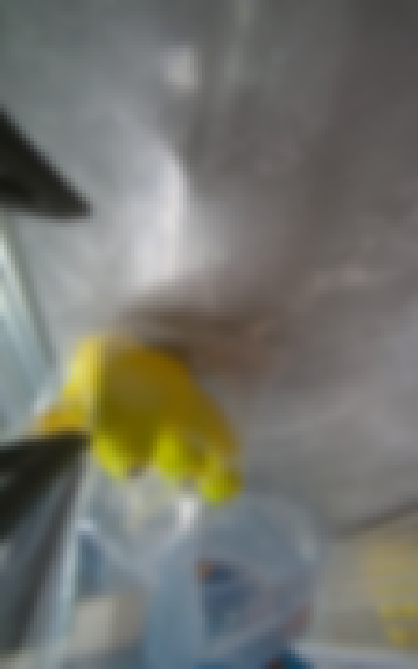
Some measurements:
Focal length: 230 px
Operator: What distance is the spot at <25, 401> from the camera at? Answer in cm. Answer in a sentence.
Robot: It's about 37.0 centimeters away.
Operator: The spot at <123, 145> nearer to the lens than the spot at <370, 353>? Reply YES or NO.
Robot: YES.
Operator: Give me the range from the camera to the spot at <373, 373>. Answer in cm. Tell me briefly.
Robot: Around 16.2 centimeters.
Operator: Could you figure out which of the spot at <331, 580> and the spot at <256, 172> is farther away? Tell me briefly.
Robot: Farther: the spot at <331, 580>
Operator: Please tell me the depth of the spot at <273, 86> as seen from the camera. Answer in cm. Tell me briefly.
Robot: 10.2 centimeters, roughly.
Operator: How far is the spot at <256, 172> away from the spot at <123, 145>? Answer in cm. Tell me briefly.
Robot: Approximately 7.3 centimeters.
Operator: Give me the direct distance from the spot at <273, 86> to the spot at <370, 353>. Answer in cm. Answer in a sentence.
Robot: I get 15.2 centimeters.
